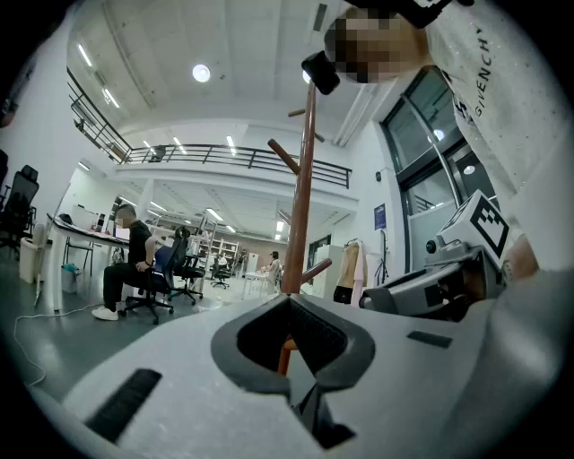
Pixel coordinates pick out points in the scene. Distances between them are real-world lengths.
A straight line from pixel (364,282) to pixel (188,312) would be 2.50 metres long.
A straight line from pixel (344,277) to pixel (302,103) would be 3.84 metres long.
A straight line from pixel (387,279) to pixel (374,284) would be 0.26 metres long.
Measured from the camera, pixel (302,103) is 2.57 metres away.
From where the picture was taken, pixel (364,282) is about 1.58 metres away.
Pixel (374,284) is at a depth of 1.48 metres.
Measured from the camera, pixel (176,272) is 1.73 metres away.
